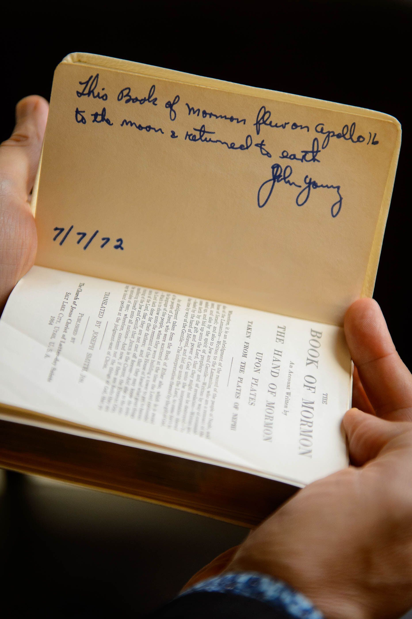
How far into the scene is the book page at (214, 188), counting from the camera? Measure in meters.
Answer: It's roughly 0.196 m from the lens.
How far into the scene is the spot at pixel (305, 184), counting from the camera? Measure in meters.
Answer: It's roughly 0.194 m from the lens.
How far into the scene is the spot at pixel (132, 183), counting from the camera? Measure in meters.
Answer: It's roughly 0.196 m from the lens.
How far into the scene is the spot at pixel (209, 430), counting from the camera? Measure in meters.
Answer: It's roughly 0.173 m from the lens.
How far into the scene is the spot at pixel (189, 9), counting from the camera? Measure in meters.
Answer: It's roughly 0.240 m from the lens.
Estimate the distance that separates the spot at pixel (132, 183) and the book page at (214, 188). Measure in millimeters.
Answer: Estimated: 28 mm.
